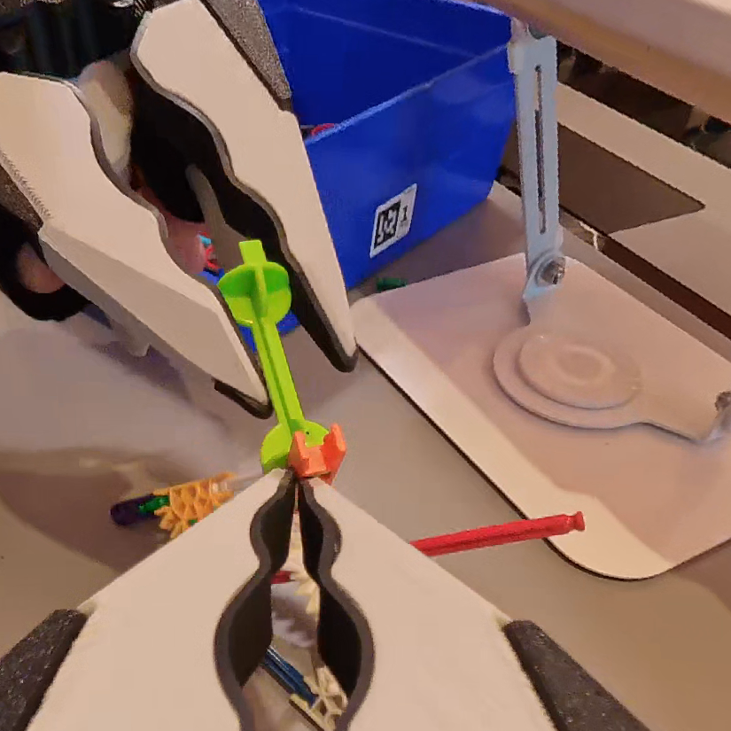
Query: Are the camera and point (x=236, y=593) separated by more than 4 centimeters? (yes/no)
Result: Yes
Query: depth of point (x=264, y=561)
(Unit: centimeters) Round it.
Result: 10 centimeters
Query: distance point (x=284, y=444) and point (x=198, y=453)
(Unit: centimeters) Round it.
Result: 19 centimeters
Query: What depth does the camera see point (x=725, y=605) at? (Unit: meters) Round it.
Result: 0.28 meters
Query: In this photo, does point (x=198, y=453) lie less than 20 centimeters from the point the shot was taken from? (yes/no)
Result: No
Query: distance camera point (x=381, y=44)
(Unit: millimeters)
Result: 574 millimeters
